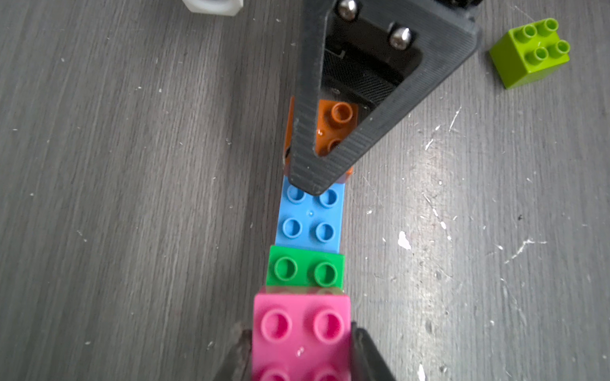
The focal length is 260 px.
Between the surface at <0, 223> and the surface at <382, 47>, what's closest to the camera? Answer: The surface at <382, 47>.
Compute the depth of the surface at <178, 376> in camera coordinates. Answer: 14.4 cm.
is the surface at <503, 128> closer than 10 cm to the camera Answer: Nope.
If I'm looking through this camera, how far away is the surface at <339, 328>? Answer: 8.3 cm.
